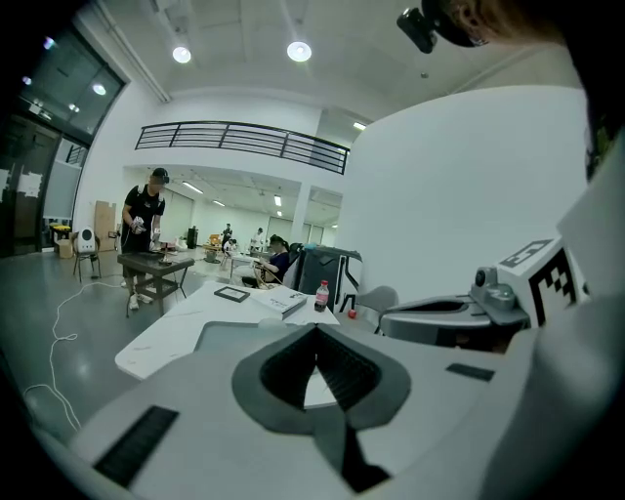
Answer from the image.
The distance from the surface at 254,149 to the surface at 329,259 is 10.4 feet.
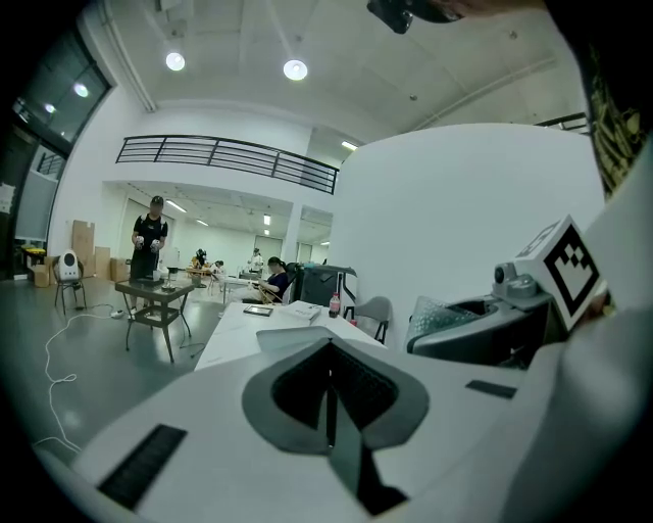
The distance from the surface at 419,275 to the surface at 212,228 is 22.2 feet.
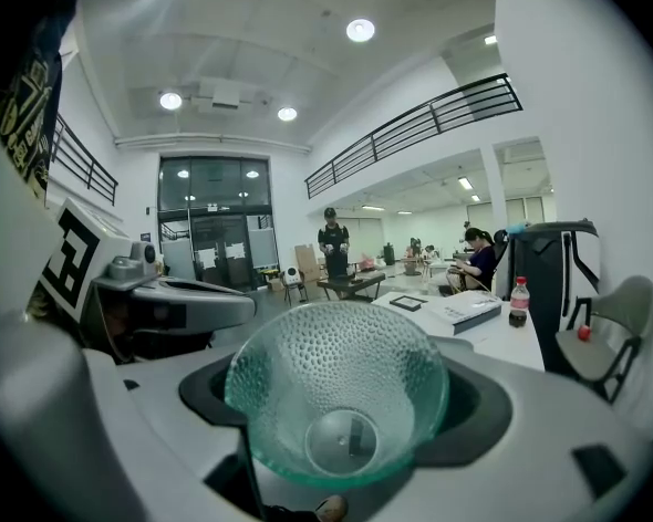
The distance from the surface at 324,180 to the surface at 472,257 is 15.5 feet.
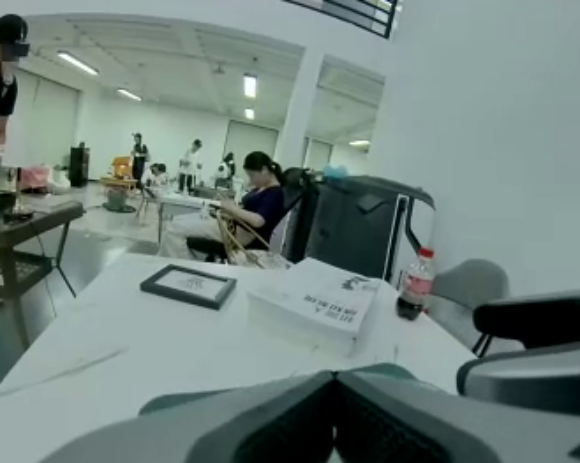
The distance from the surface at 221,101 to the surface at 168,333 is 17.8 feet.
